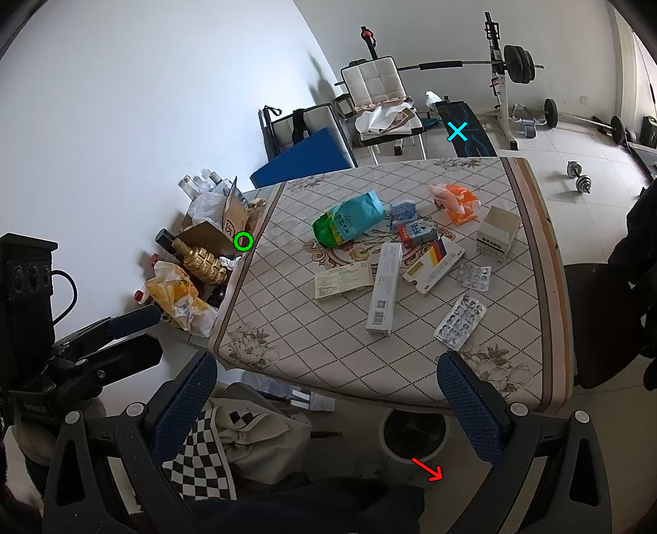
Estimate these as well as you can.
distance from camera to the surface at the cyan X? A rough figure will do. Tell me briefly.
Approximately 160cm.
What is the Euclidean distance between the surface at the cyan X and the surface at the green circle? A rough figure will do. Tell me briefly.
172cm
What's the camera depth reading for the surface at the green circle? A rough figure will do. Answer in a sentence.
That's 86cm.
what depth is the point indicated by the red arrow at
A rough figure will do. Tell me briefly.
76cm.
